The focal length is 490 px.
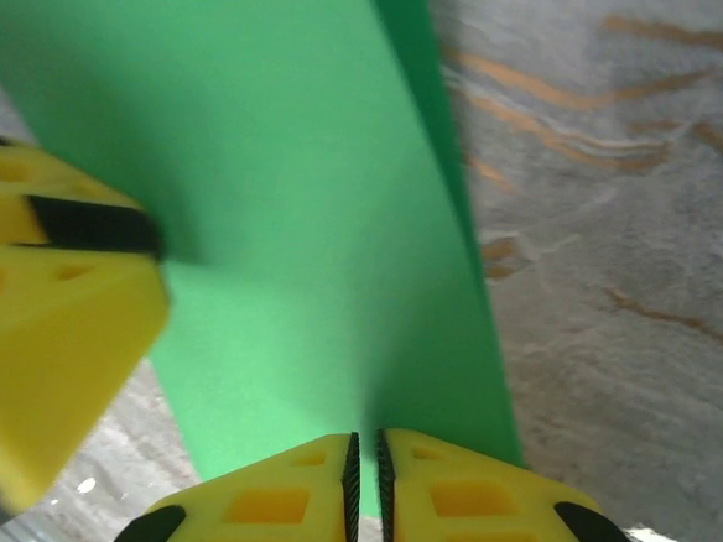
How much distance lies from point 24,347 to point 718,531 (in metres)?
0.099

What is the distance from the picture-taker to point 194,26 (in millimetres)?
77

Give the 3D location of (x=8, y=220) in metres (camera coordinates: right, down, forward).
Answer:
(-0.065, -0.009, 0.088)

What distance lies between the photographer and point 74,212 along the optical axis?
93 millimetres

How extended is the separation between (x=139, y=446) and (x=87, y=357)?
0.297 ft

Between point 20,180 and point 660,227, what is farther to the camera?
point 20,180

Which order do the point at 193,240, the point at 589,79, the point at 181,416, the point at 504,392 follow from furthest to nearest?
the point at 181,416 → the point at 193,240 → the point at 504,392 → the point at 589,79

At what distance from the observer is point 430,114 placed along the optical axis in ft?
0.210

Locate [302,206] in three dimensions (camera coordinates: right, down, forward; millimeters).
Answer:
(-10, -11, 81)

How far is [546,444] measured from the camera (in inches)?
2.95

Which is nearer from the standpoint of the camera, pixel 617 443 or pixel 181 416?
pixel 617 443

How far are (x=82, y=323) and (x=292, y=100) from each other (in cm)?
4.8

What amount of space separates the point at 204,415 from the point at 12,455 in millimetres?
56

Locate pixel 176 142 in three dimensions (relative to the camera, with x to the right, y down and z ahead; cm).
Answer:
(-3.4, -2.4, 8.9)

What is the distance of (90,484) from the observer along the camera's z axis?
0.191 m

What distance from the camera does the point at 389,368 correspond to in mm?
85

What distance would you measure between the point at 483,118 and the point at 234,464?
10.6cm

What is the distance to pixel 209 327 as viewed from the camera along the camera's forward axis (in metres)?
0.107

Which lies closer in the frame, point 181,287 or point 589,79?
point 589,79

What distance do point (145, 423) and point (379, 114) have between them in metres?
0.123

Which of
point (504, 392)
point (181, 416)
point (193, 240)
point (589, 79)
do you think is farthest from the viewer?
point (181, 416)

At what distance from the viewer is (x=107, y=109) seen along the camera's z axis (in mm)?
96

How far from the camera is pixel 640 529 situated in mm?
72
